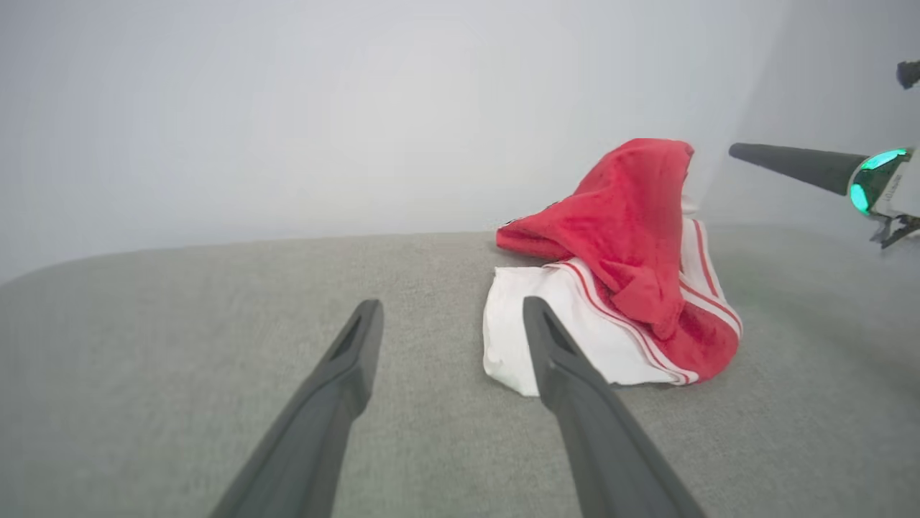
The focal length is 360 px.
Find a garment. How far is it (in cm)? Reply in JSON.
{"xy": [630, 290], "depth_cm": 25.4}
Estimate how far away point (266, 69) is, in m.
0.41
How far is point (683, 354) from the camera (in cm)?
23.9
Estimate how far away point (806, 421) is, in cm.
20.9
